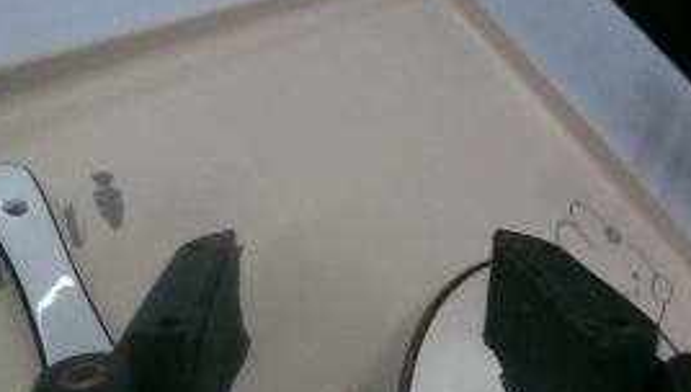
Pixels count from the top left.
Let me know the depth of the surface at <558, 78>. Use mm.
370

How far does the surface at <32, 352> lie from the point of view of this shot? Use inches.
5.4

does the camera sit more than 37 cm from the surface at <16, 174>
no

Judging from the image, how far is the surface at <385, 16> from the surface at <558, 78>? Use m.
0.133

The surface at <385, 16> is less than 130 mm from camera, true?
no

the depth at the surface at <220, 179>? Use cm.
19.6

